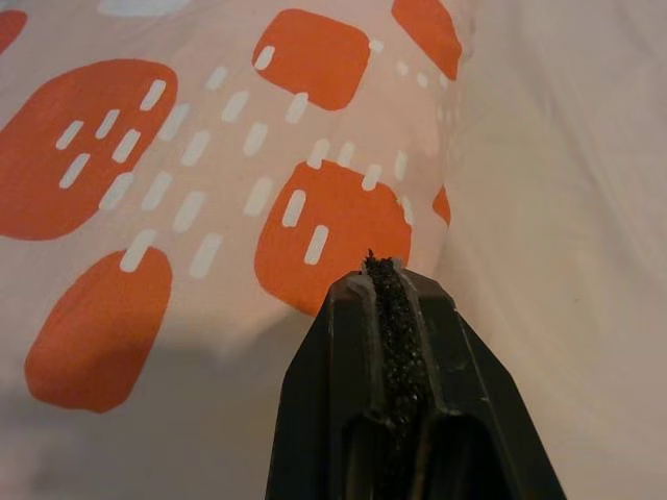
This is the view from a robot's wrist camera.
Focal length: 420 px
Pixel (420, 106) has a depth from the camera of 7.6 in.
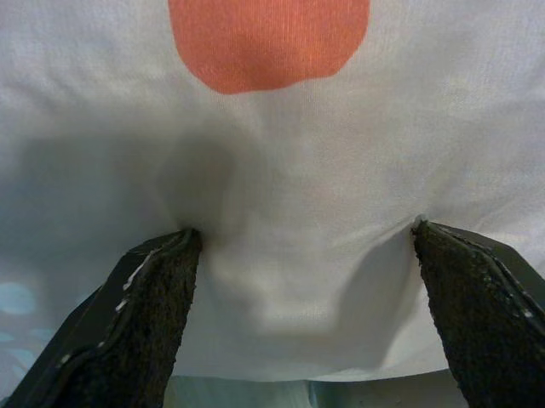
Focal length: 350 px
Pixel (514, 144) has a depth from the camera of 3.6 in.
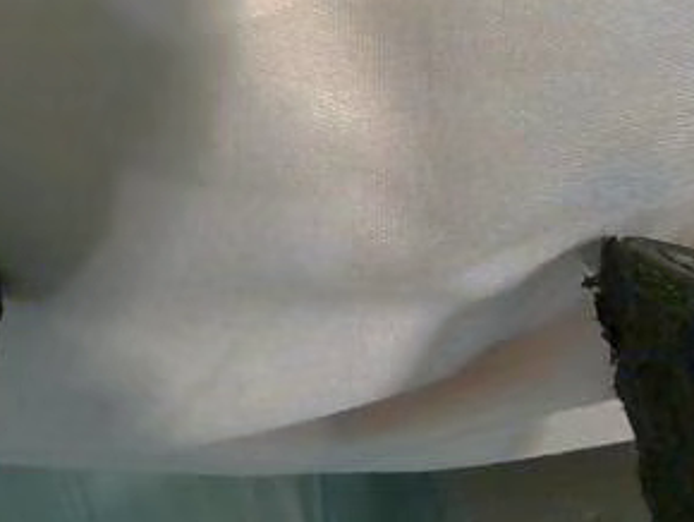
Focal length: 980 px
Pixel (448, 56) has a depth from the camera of 3.4 in.
